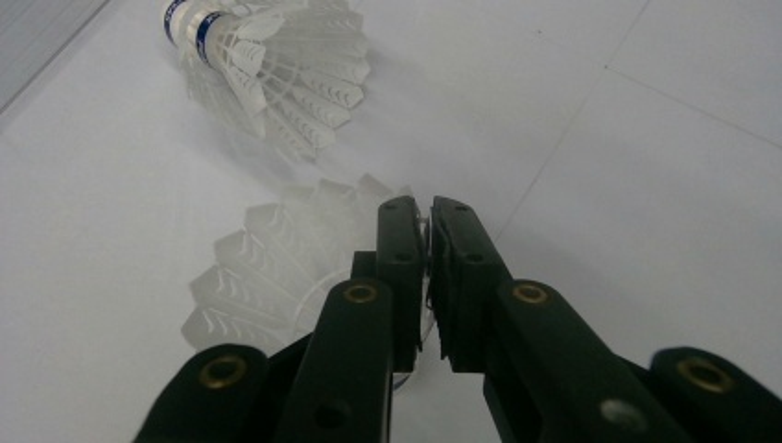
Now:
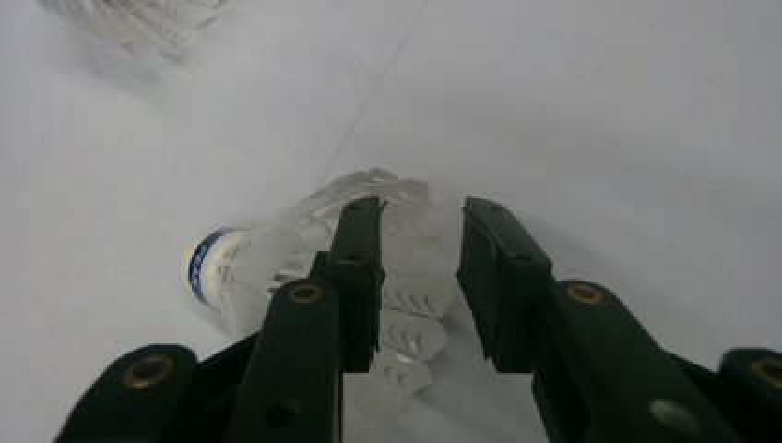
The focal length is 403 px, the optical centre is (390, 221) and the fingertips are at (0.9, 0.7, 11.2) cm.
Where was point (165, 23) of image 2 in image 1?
[301, 118]
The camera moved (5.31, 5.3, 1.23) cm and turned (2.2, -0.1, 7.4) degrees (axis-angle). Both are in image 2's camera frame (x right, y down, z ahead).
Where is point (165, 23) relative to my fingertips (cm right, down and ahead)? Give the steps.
Match in image 1: (301, 118)
Lens distortion: small
Without the rotation = (301, 118) rotated by (-2.2, 0.1, -7.4) degrees = (291, 146)
Shift in x = 291 - 165 = 126 px
Pixels from centre = 291 - 390 = -99 px
Depth = (focal length * move right - pixels from centre * move ahead) / shift = (403 * 5.31 - (-99) * 1.23) / 126 = (2139.93 - (-121.77)) / 126 = 2261.7 / 126 = 17.9 cm
Right of the camera = (x - centre x) * depth / focal length = (165 - 390) * 17.9 / 403 = -10.0 cm
Down from the camera = (y - centre y) * depth / focal length = (23 - 221) * 17.9 / 403 = -8.8 cm
From the fingertips = (right, down, depth) - fingertips = (-10.0, -8.8, 17.9) - (0.9, 0.7, 11.2) = (-10.9, -9.5, 6.7) cm
Would the fingertips close on that exact spot? no
